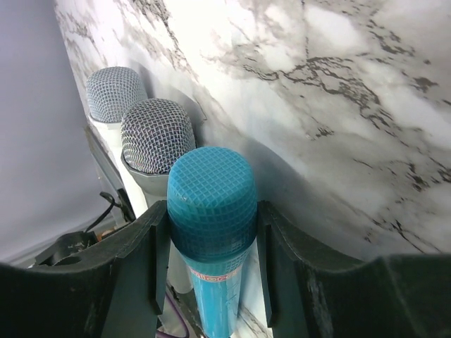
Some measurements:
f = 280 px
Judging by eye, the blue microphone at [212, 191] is 11 cm from the camera.
